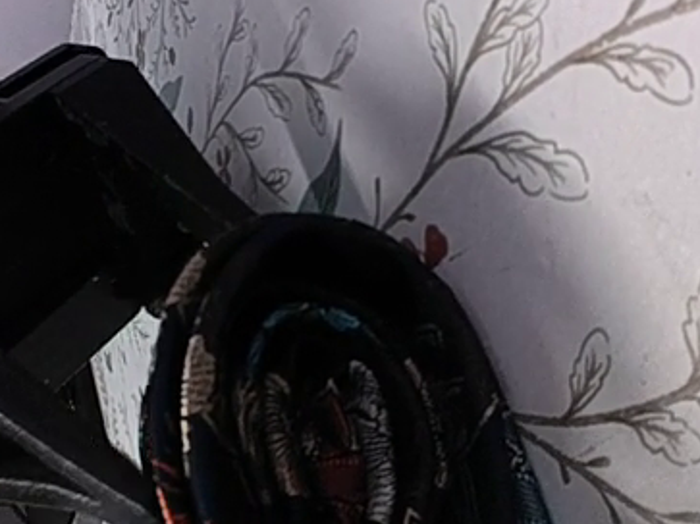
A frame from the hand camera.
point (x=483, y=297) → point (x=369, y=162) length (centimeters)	3.3
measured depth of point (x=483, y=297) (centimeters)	8.8
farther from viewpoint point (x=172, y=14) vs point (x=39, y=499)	point (x=172, y=14)
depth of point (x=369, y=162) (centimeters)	10.9
